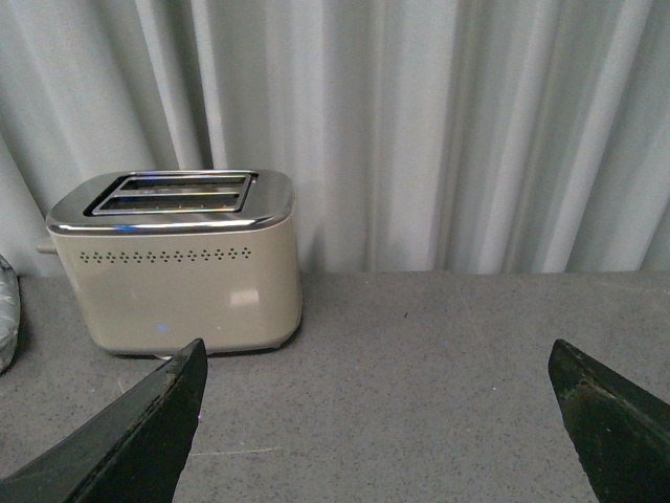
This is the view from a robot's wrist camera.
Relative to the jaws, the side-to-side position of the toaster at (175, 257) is 16.7 cm to the left.
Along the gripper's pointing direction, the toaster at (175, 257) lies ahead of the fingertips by 28.0 cm.
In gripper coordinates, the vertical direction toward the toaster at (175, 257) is down.
